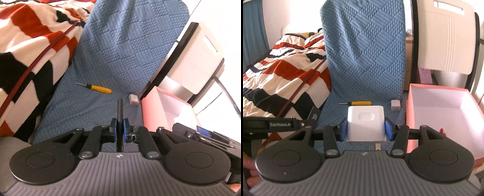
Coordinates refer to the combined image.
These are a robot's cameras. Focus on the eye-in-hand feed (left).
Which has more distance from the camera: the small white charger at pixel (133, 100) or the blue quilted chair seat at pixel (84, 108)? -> the small white charger
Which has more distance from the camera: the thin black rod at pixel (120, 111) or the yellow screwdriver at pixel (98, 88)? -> the yellow screwdriver
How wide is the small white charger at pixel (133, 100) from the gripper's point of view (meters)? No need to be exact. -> 0.05 metres
